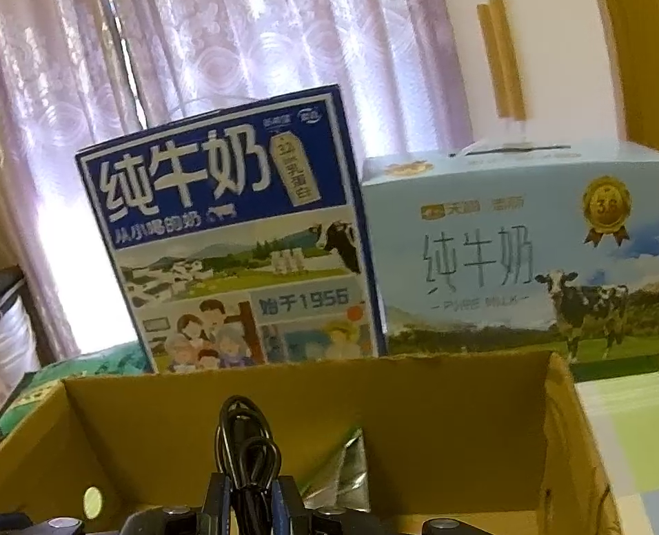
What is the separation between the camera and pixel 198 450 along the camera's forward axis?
1.078 feet

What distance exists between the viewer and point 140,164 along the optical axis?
0.396m

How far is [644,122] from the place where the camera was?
0.478 meters

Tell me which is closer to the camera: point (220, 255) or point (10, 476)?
point (10, 476)

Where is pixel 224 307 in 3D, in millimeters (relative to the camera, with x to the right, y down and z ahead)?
(-91, 34, 438)

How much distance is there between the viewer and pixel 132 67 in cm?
124.2

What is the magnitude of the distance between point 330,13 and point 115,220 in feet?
3.353

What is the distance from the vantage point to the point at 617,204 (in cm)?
37.3

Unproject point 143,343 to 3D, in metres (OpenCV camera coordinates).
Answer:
(-0.173, 0.069, 0.456)

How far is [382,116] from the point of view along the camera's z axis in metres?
1.276

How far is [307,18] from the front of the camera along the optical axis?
1215mm

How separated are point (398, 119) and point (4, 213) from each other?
46.25 inches

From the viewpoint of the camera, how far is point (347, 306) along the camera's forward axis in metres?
0.432

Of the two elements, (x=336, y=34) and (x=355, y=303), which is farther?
(x=336, y=34)

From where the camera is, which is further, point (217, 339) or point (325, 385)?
point (217, 339)

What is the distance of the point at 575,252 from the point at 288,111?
0.251 m

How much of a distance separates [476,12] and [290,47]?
21.55 inches
